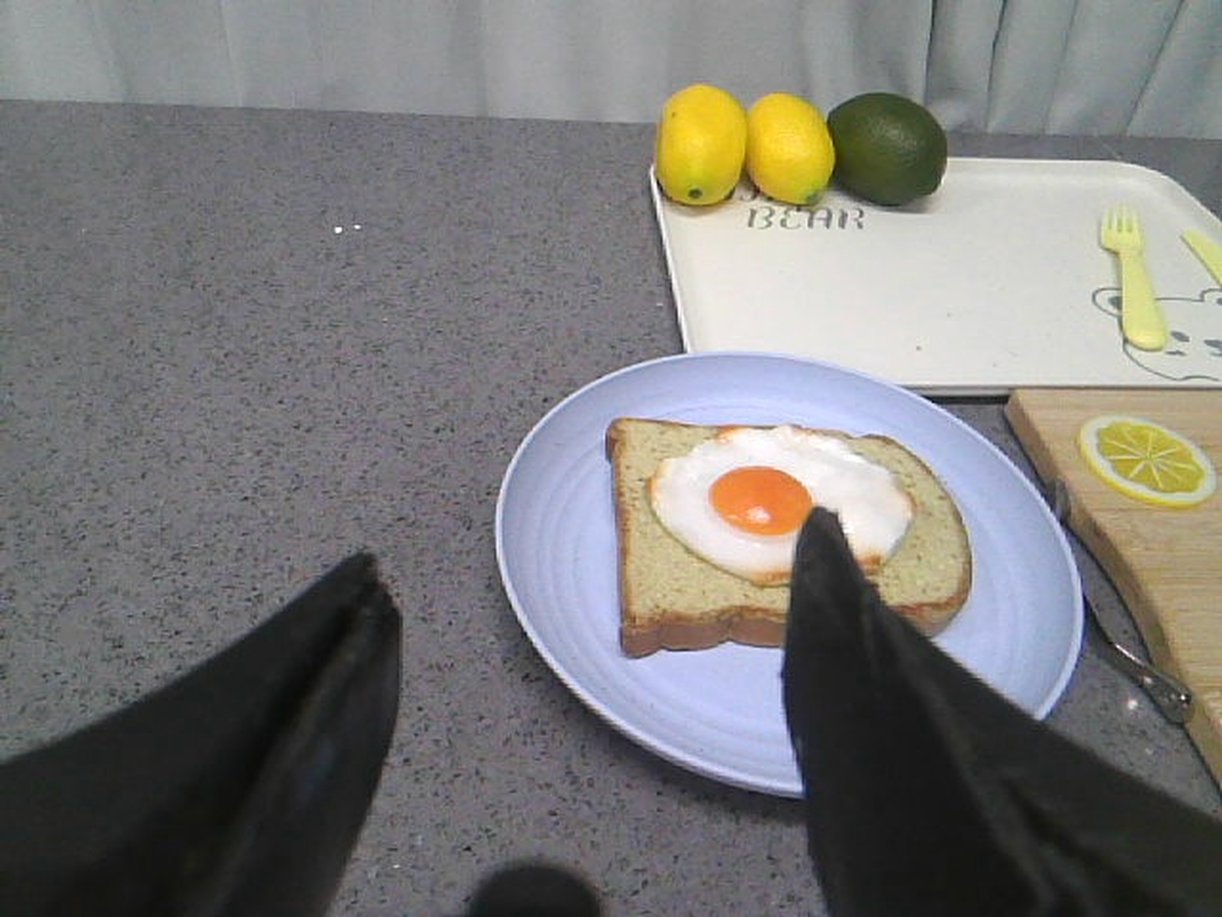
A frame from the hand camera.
**Question:** Hey, how wide's the lime? In m, please.
**Answer:** 0.069

**Question:** I need the actual distance from the round pale blue plate located at (x=573, y=574) to the white tray located at (x=919, y=287), not the on-screen one. In m, please.
**Answer:** 0.314

**Question:** Estimate how far from the lens the lemon slice is. In m, please.
**Answer:** 0.430

**Question:** please estimate depth for the white tray
In m, please.
**Answer:** 0.569

